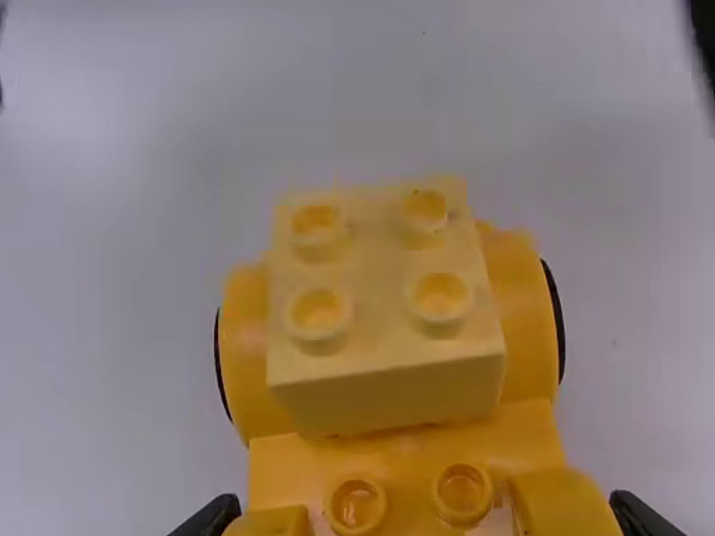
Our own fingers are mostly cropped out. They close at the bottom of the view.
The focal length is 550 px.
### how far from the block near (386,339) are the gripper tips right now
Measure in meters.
0.04 m

